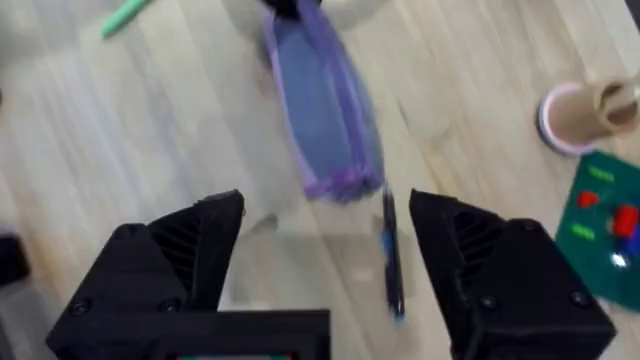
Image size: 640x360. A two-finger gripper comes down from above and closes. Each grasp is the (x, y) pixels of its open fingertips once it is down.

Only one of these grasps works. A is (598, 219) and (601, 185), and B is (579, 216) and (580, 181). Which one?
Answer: B

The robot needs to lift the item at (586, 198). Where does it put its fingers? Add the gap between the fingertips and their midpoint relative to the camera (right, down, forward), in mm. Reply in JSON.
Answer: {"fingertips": [[585, 217], [588, 183]], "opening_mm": 38, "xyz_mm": [296, 28, 413]}

